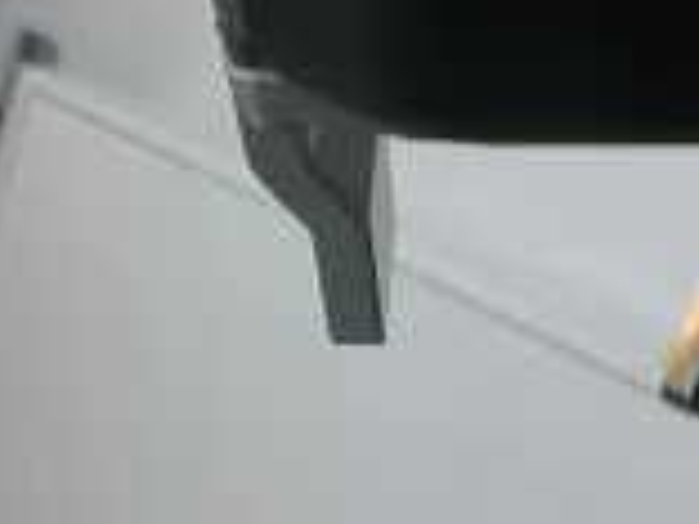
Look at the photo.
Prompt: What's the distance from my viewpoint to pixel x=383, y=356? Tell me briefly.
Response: Maybe 1.37 metres.

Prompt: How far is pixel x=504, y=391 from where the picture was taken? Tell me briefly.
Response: Around 1.30 metres.

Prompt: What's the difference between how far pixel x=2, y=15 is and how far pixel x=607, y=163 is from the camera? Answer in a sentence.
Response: The gap is 0.46 metres.

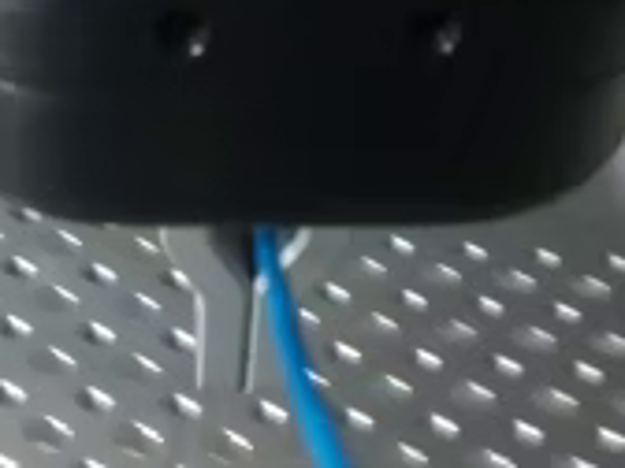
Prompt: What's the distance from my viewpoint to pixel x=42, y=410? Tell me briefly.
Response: Maybe 0.24 metres.

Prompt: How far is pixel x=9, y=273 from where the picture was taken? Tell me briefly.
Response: Around 0.27 metres.

